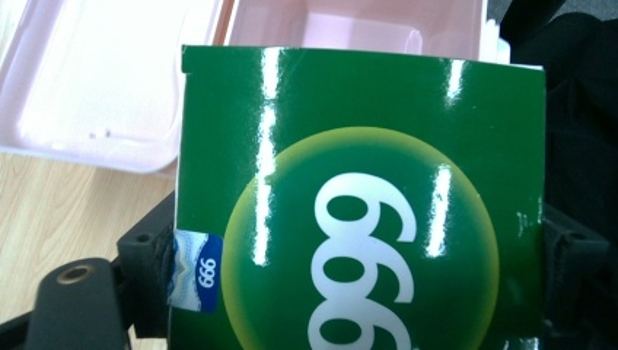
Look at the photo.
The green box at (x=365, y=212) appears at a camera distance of 68 mm.
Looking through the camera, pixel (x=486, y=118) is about 68 mm away.
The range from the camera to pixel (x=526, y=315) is 67 mm.
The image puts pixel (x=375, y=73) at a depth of 69 mm.
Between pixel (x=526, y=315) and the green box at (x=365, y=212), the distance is 41 mm.
